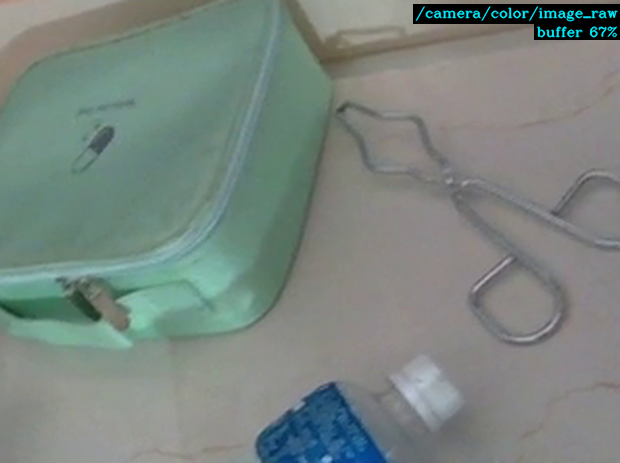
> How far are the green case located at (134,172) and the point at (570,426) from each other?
around 10.9 in
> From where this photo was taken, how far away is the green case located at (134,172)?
around 19.4 in
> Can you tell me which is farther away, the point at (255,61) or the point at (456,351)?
the point at (255,61)
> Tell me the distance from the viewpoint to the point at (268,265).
around 19.1 in
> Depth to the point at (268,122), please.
around 19.3 in
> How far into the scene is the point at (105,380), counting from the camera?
around 20.6 in
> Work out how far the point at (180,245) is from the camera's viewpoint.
around 17.1 in
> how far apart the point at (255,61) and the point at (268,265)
around 4.9 in
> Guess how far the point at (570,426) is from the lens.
around 14.9 in
